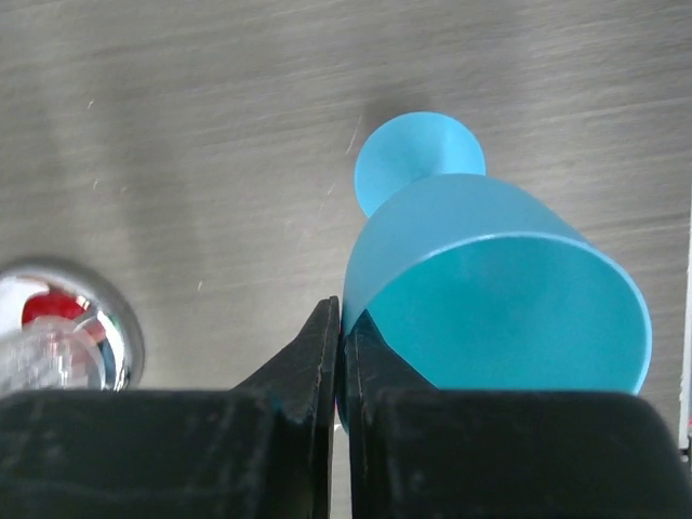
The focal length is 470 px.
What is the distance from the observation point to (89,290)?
36.5 centimetres

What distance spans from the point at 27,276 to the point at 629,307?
39.9 centimetres

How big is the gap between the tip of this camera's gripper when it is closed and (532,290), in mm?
65

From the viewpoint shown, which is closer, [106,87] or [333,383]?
[333,383]

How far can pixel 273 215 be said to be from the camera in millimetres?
354

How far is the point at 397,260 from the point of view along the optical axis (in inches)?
4.46

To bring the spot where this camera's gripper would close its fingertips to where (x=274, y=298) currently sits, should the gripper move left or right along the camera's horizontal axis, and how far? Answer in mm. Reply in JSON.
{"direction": "left", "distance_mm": 56}

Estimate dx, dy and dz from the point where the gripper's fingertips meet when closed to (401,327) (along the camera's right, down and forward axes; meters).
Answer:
(0.021, 0.007, 0.017)

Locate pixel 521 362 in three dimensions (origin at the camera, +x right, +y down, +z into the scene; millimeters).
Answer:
(59, 34, 155)

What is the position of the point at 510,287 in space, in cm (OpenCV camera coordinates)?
(5.8, 1.0, 16.3)

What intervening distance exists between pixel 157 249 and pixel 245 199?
82mm

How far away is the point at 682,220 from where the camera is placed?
0.340 metres

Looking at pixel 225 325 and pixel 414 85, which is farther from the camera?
pixel 225 325

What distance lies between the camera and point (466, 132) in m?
0.251

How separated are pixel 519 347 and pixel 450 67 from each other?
23.1 cm

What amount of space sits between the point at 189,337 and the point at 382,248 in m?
0.300

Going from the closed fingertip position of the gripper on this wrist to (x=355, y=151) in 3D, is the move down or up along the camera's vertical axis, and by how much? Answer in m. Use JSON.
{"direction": "up", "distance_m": 0.095}

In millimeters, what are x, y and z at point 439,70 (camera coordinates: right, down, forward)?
(65, -131, 322)

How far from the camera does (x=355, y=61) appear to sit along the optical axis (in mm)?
323

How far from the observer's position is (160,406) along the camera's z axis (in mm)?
34

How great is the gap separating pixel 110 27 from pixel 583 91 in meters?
0.332

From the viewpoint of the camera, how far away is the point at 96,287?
0.374 metres

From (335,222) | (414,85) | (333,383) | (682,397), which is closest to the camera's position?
(333,383)

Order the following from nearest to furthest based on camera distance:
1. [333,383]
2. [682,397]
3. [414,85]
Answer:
[333,383]
[414,85]
[682,397]

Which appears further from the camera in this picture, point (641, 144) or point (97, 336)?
point (97, 336)

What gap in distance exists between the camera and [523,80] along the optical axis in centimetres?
32.1

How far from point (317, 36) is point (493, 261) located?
0.229 metres
